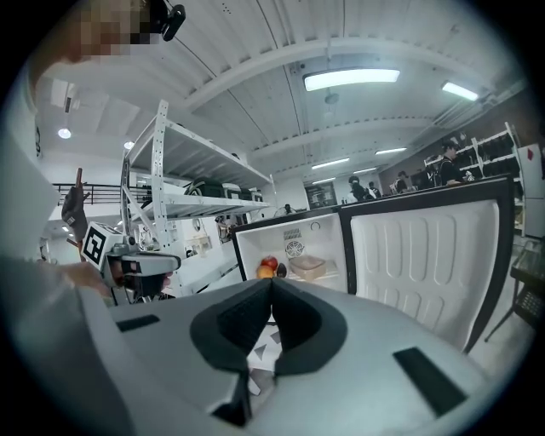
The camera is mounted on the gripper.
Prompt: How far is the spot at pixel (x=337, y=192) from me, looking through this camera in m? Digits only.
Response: 4.90

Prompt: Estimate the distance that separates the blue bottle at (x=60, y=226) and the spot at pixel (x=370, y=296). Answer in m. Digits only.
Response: Not in view

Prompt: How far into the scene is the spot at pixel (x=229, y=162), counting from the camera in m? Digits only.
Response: 1.12

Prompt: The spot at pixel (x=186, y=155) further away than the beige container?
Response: Yes

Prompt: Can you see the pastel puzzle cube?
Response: No

